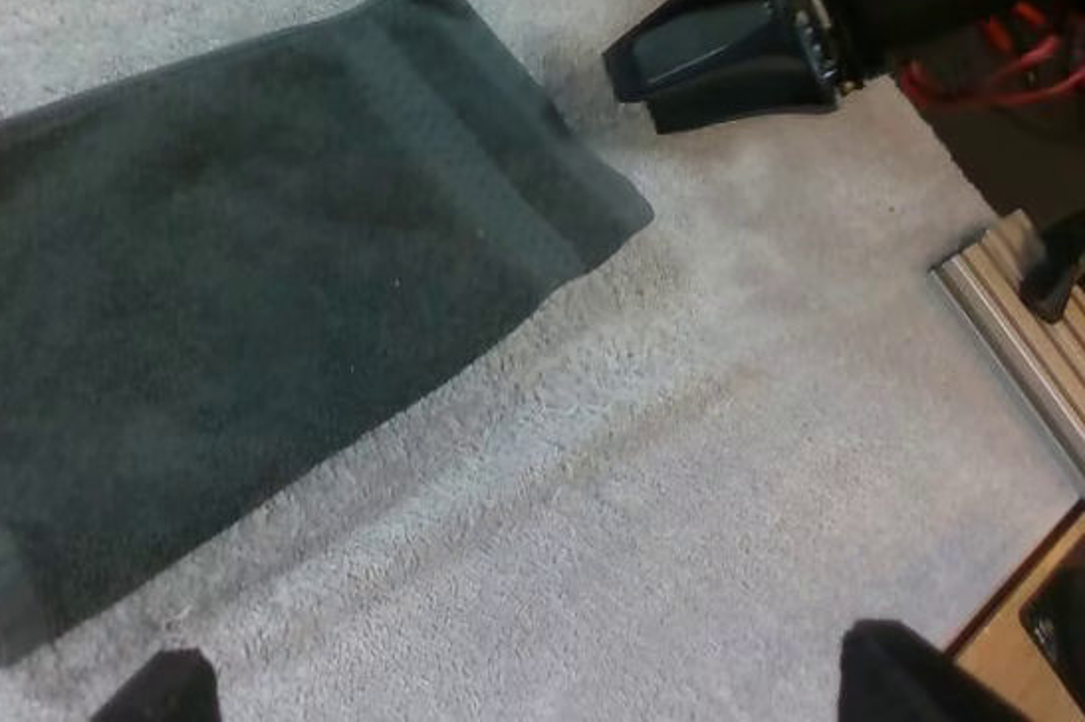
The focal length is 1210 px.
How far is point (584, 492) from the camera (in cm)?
41.7
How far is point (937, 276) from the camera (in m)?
0.61
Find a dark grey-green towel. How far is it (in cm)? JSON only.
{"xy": [108, 310], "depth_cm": 37.5}
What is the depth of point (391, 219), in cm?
43.2
